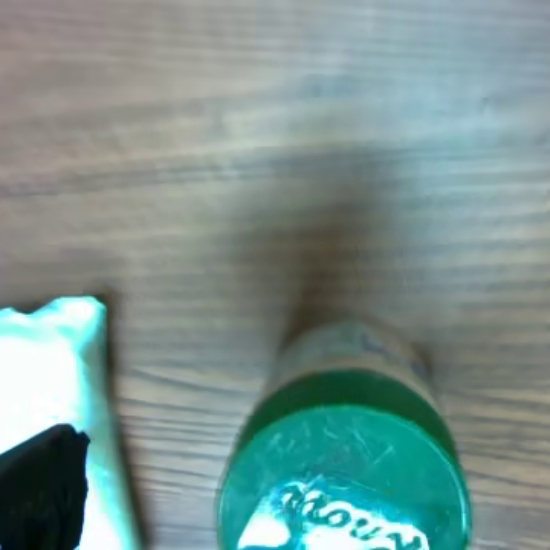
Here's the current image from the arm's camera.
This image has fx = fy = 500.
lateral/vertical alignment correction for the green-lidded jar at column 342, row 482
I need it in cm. Just 0.1 centimetres to the left and 0.9 centimetres down.
